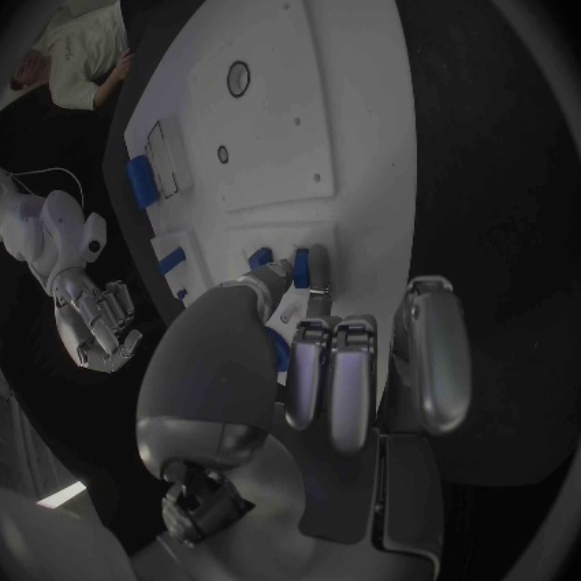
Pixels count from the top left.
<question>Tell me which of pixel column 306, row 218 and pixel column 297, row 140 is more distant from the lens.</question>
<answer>pixel column 306, row 218</answer>
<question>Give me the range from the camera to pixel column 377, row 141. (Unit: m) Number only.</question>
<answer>0.088</answer>
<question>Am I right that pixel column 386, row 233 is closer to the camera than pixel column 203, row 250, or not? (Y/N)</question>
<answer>Y.</answer>
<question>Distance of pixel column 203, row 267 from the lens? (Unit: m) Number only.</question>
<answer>0.233</answer>
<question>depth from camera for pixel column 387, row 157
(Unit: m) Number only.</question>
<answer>0.090</answer>
